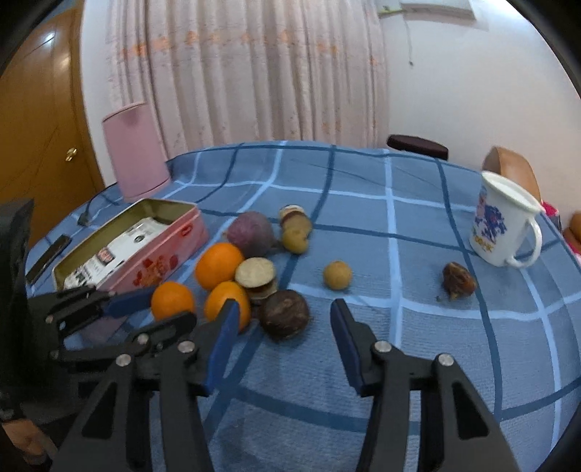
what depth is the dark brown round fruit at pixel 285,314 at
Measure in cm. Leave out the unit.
15.0

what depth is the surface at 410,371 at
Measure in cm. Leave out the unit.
5.9

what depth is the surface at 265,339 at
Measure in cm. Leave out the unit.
16.0

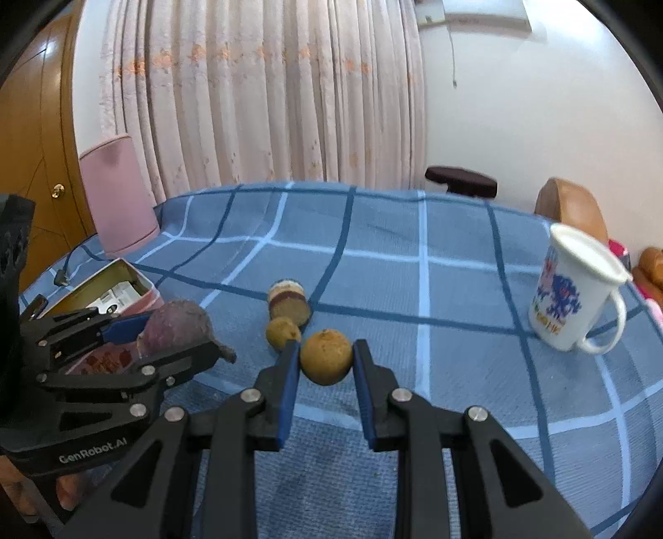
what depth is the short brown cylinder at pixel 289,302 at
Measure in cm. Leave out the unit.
20.2

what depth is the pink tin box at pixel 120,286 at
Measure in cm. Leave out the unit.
27.0

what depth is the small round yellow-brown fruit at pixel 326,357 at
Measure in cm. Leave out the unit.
10.7

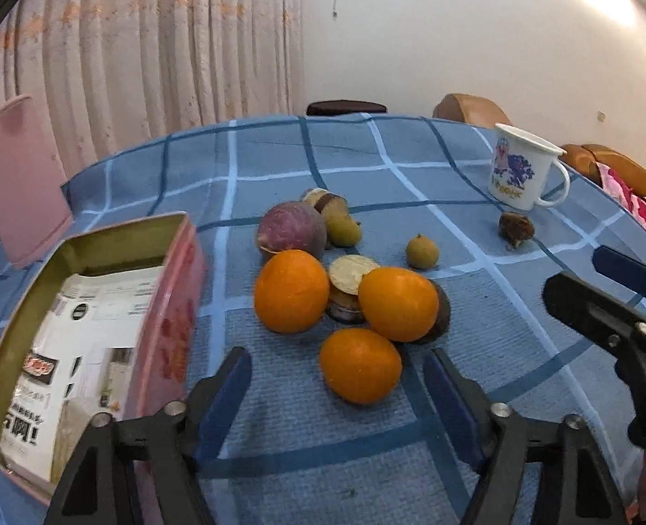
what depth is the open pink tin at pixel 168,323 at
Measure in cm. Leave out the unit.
13.0

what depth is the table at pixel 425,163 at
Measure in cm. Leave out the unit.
37.4

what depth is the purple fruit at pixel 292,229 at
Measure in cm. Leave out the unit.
17.8

